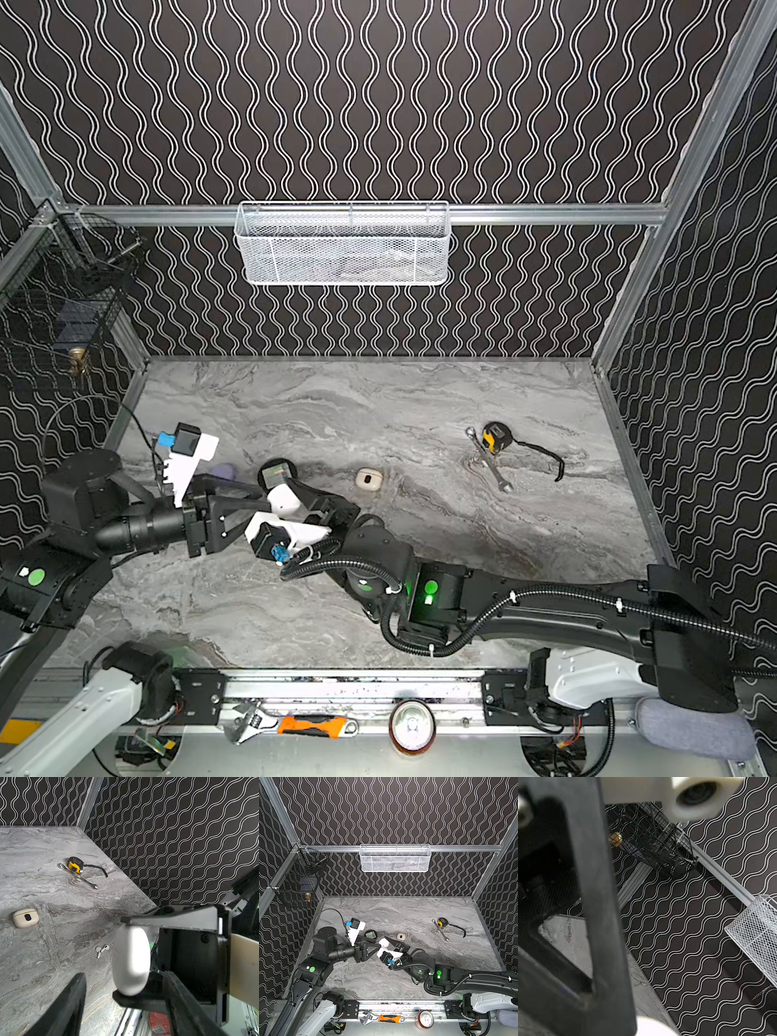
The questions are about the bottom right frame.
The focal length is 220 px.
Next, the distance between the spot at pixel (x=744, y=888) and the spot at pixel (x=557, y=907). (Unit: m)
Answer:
The spot at pixel (x=744, y=888) and the spot at pixel (x=557, y=907) sit about 0.607 metres from each other.
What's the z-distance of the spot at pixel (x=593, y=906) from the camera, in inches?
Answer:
The spot at pixel (x=593, y=906) sits 2.3 inches from the camera.
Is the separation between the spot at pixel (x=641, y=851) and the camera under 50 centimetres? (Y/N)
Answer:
N
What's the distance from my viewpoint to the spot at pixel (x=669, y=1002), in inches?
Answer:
The spot at pixel (x=669, y=1002) has a depth from the camera of 29.0 inches.
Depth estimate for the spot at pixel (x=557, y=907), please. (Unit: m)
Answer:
The estimated depth of the spot at pixel (x=557, y=907) from the camera is 0.119 metres.
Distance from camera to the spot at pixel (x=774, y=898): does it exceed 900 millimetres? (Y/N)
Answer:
N
